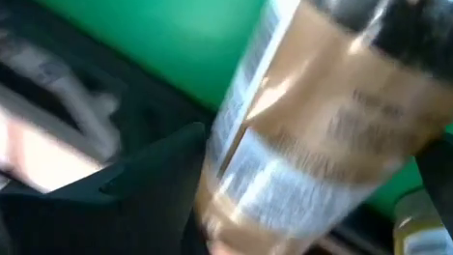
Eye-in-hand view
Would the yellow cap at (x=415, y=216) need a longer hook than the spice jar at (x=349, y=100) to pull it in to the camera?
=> yes
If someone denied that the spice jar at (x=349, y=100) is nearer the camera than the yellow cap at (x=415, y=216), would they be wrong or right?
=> wrong
